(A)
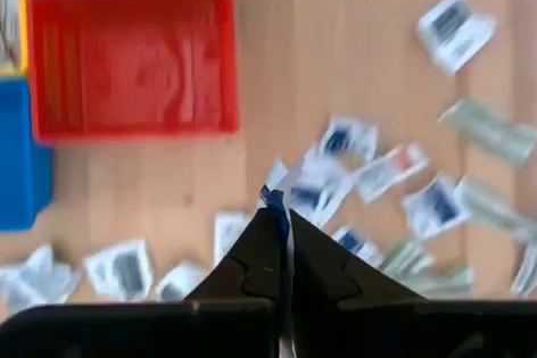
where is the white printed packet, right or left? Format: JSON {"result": "right"}
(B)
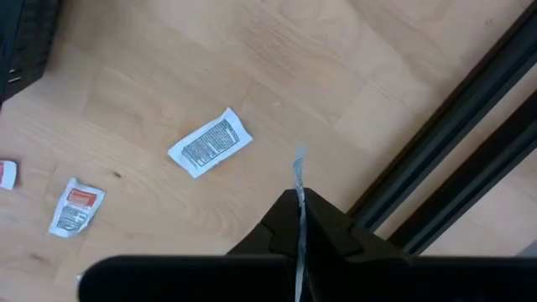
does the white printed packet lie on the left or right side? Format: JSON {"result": "left"}
